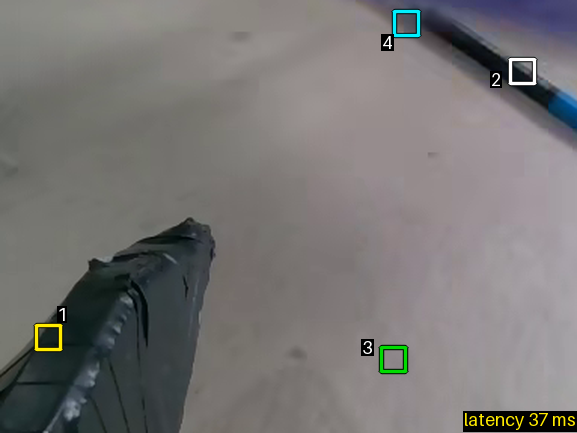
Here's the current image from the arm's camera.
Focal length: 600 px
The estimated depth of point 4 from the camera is 0.299 m.
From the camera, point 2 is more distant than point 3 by 0.095 m.
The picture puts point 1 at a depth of 0.068 m.
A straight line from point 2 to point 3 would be 0.169 m long.
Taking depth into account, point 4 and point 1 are 0.271 m apart.
